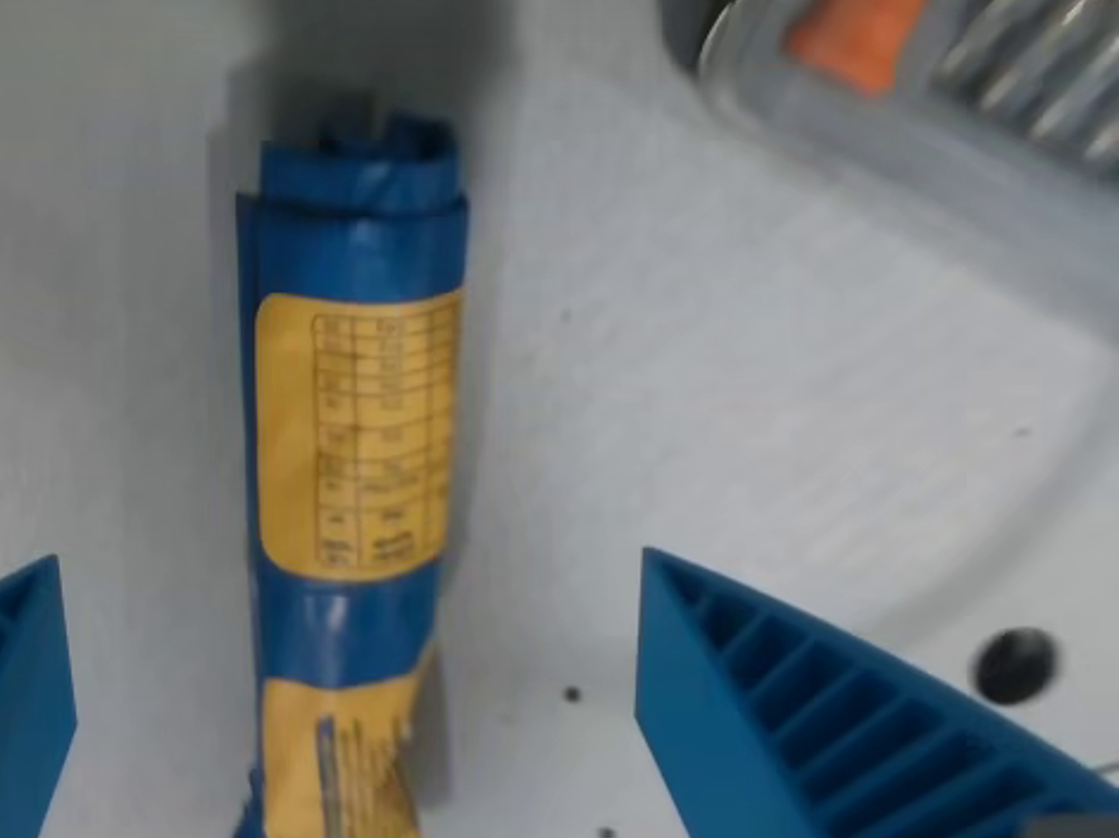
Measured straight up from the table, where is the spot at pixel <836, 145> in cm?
1.7

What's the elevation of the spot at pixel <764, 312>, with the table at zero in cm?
0.0

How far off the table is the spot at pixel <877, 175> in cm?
1.6

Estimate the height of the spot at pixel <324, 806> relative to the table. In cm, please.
3.2

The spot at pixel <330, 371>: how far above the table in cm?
3.3

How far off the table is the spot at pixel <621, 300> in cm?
0.0

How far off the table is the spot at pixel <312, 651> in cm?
3.3

